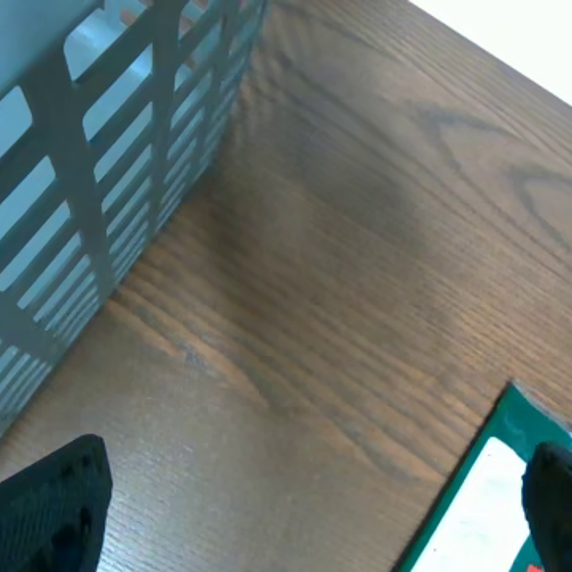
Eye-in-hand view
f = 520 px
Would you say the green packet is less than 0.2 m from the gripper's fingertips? no
